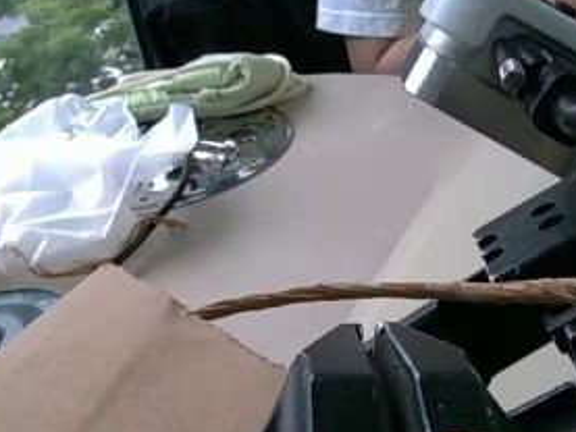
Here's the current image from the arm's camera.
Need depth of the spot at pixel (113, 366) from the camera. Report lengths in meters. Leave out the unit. 0.155
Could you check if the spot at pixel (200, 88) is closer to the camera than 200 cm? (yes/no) yes
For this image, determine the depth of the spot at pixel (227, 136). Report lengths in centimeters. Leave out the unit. 67.9
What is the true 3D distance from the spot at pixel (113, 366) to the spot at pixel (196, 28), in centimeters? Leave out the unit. 78.5
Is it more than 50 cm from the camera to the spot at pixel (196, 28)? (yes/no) yes
